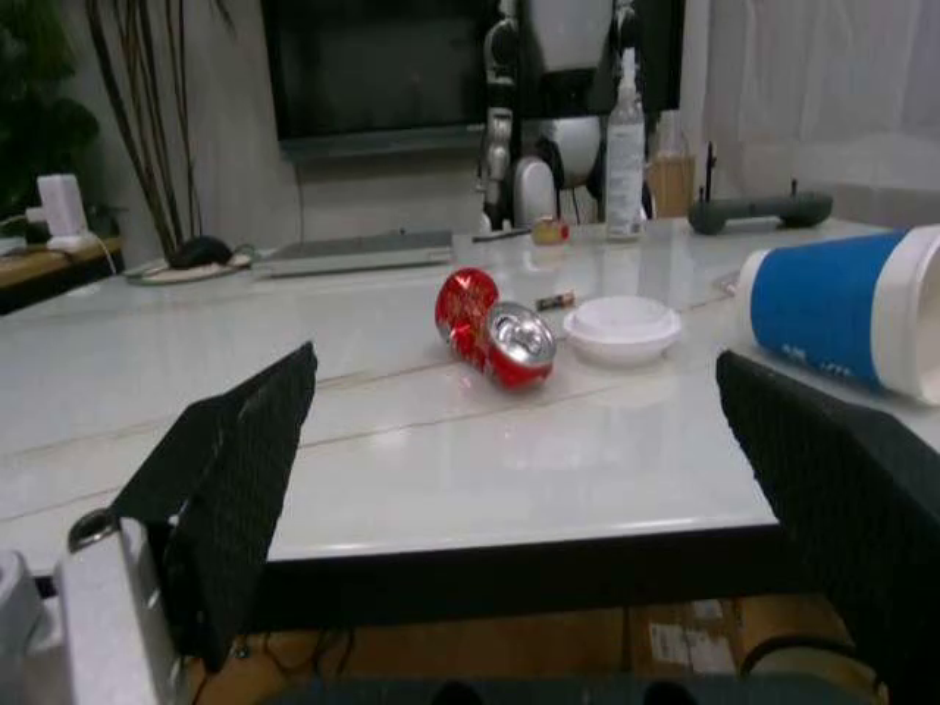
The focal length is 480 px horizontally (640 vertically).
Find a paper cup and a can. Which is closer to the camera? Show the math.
Paper cup: at (846, 307), depth ≈ 28.8 cm
Can: at (520, 341), depth ≈ 33.4 cm
Depths: 28.8 < 33.4
Answer: paper cup
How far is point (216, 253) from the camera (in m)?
0.84
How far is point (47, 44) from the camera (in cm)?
193.2
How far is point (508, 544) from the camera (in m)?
0.23
